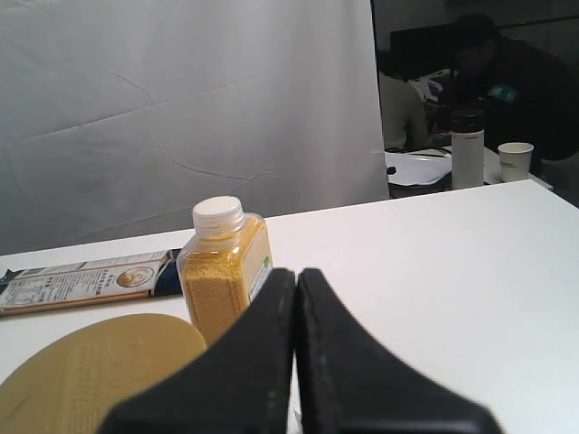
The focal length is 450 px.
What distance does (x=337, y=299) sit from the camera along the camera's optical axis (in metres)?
0.099

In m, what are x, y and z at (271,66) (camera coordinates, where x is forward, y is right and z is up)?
(0.946, -0.038, 0.320)

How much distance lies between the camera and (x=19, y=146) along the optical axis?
39.38 inches

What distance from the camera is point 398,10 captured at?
349.0 centimetres

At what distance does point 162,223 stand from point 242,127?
1.030 ft

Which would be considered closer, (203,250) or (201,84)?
(203,250)

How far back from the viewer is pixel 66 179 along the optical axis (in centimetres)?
104.2

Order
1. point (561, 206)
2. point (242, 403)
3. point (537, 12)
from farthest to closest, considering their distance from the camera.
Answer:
point (537, 12)
point (561, 206)
point (242, 403)

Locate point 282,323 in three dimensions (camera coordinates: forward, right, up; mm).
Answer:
(88, -1, -20)

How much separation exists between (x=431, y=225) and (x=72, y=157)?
0.806m

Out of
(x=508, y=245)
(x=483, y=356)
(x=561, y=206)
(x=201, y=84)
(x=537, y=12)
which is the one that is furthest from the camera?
(x=537, y=12)

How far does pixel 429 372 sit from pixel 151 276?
342mm

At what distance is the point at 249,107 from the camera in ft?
3.259

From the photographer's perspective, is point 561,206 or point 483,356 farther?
point 561,206

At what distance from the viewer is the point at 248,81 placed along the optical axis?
0.968 meters

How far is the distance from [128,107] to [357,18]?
0.524 m

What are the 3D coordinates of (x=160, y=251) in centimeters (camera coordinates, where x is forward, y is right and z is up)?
(62.4, -17.7, -4.7)

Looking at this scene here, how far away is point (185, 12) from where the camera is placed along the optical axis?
3.012ft

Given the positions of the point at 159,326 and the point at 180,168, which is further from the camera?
the point at 180,168

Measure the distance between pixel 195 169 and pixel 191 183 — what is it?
0.037 meters

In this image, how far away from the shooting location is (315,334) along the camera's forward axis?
0.083m

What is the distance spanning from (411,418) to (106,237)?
1152mm

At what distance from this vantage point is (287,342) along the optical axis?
84mm
